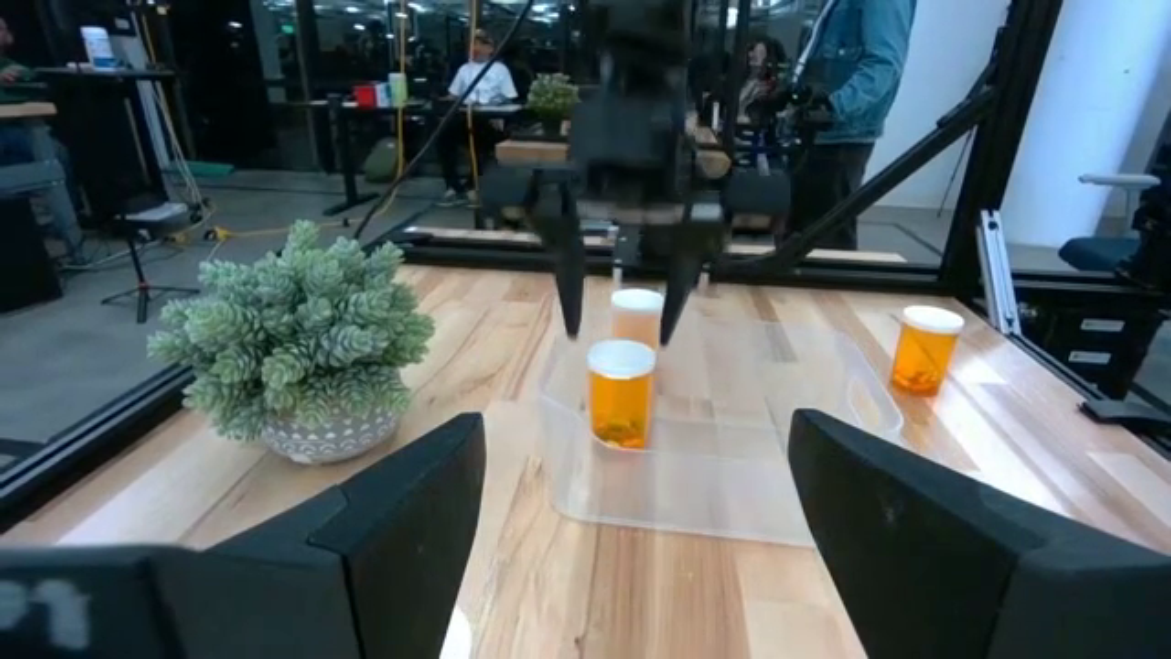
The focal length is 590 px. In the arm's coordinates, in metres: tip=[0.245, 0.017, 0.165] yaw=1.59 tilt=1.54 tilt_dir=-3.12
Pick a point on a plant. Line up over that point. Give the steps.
Plant: at (293, 339)
Going straight down, the gripper lands: below the image
Offset right in the image ≈ -0.179 m
Offset up in the image ≈ 0.218 m
Image right, in the arm's axes = (cos(yaw), sin(yaw)) = (cos(1.59), sin(1.59)) = (-0.019, 1.000)
Image up, in the arm's axes = (-sin(yaw), cos(yaw)) = (-1.000, -0.019)
Move = offset right × image right + offset up × image up = -0.179 × (-0.019, 1.000) + 0.218 × (-1.000, -0.019) = (-0.215, -0.183) m
Goal = tip + move = (0.245, 0.017) + (-0.215, -0.183) = (0.030, -0.166) m
Distance to move = √((-0.215)² + (-0.183)²) = 0.282 m
Lined up before the move (within 0.02 m)? 0.282 ≥ 0.02, so no
